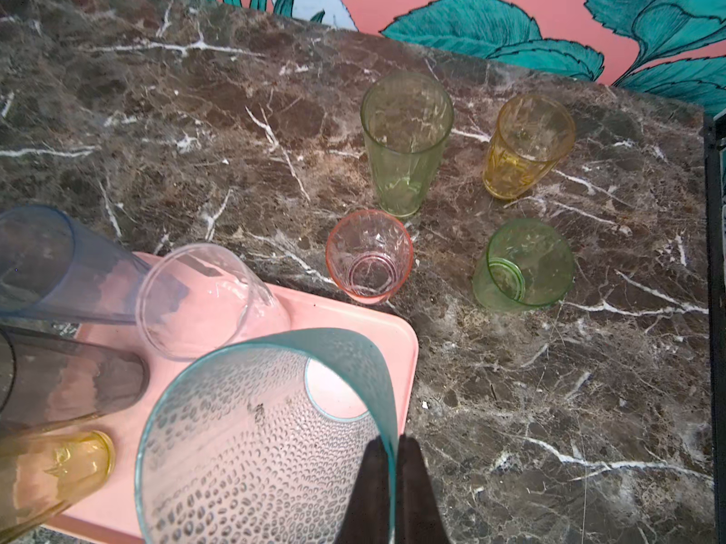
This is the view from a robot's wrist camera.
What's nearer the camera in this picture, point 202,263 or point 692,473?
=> Point 202,263.
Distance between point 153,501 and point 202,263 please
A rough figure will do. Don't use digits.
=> One hundred eighty-seven millimetres.
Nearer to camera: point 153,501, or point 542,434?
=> Point 153,501.
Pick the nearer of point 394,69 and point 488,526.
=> Point 488,526.
